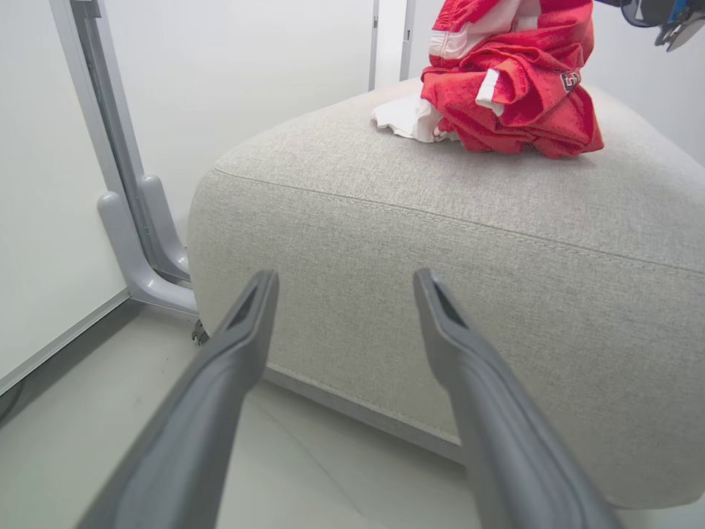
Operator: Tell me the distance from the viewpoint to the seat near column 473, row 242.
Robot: 26.9 cm.
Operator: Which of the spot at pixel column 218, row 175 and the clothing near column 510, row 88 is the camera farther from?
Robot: The spot at pixel column 218, row 175.
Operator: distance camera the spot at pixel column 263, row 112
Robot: 85.0 cm.
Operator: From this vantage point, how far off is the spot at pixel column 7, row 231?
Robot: 41.9 cm.
